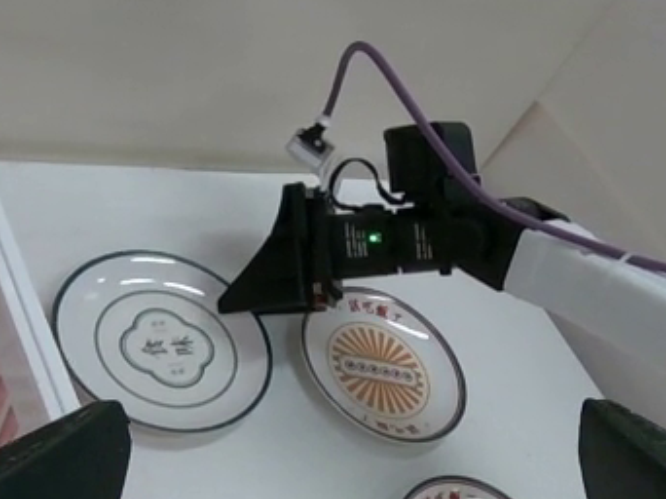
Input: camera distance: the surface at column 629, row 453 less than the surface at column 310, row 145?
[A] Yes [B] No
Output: A
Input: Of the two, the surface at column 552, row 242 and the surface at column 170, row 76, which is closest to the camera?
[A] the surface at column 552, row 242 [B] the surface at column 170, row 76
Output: A
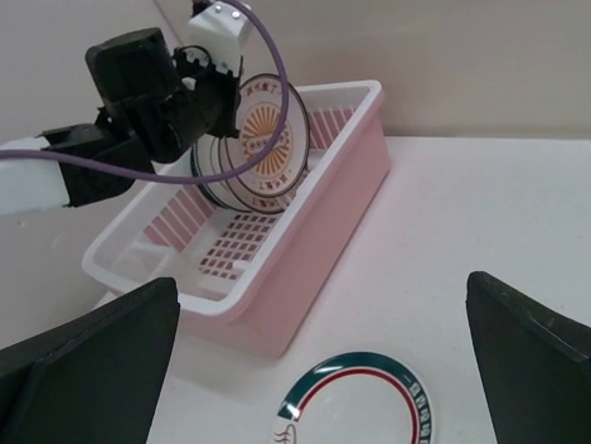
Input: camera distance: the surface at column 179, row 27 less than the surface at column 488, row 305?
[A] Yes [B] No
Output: B
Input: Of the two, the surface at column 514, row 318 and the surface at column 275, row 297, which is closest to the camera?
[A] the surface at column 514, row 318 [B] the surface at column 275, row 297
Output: A
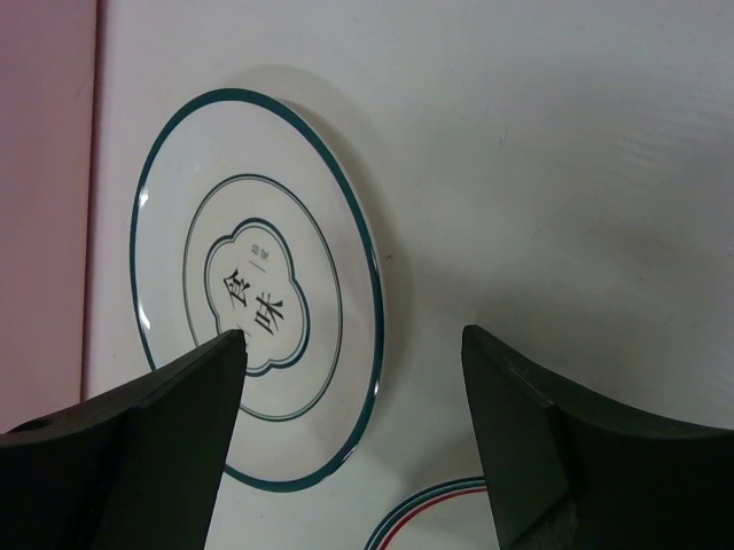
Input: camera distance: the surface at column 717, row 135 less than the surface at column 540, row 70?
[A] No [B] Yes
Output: B
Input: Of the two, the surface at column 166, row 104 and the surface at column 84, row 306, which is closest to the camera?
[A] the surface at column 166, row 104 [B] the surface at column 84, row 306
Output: A
